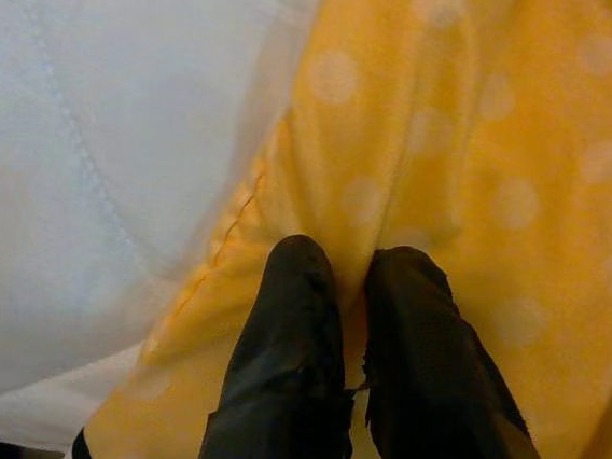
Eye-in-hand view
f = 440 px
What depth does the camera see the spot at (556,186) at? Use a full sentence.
The distance between the lens and the spot at (556,186) is 3.9 in.
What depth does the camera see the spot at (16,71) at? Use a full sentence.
The distance between the lens and the spot at (16,71) is 4.3 in.
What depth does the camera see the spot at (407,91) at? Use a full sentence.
The distance between the lens and the spot at (407,91) is 3.5 in.
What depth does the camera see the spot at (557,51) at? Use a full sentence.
The distance between the lens and the spot at (557,51) is 3.9 in.
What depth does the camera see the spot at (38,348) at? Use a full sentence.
The distance between the lens and the spot at (38,348) is 4.9 in.
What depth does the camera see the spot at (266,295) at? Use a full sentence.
The distance between the lens and the spot at (266,295) is 2.9 in.
